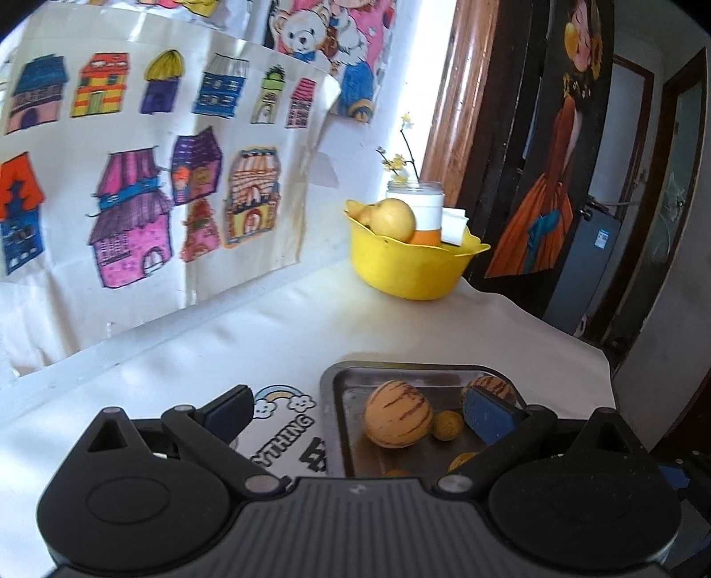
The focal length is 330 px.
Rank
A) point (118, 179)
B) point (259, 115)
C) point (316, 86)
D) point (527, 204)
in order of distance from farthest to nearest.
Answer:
point (527, 204) > point (316, 86) > point (259, 115) > point (118, 179)

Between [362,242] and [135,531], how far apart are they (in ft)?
1.36

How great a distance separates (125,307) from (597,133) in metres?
1.55

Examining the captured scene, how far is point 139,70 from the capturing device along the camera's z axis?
149 mm

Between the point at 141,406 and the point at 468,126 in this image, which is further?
the point at 468,126

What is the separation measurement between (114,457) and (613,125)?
8.445ft

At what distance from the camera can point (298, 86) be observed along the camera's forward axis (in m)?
0.30

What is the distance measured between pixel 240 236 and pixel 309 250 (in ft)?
0.50

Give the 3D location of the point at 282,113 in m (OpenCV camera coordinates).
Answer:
(-0.081, -0.209, 0.302)

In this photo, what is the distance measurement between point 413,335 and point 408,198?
0.569ft

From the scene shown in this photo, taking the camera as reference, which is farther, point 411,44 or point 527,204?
point 527,204

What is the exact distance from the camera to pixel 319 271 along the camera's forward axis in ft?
1.62

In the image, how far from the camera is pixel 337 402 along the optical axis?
0.872ft

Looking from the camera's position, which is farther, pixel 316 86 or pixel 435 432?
pixel 316 86

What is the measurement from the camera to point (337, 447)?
0.22 m

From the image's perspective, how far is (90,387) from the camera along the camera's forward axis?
210 mm

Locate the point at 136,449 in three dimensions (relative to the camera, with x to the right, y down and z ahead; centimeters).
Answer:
(-5.4, 3.4, 6.2)

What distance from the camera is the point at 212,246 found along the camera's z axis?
0.30 metres

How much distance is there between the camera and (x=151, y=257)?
24.1 centimetres

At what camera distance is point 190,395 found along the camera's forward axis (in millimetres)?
245

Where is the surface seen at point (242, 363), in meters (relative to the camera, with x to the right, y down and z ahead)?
(-0.109, 0.051, 0.295)

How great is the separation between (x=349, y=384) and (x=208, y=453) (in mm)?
232

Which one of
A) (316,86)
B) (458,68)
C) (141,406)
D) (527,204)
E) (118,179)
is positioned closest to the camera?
(118,179)
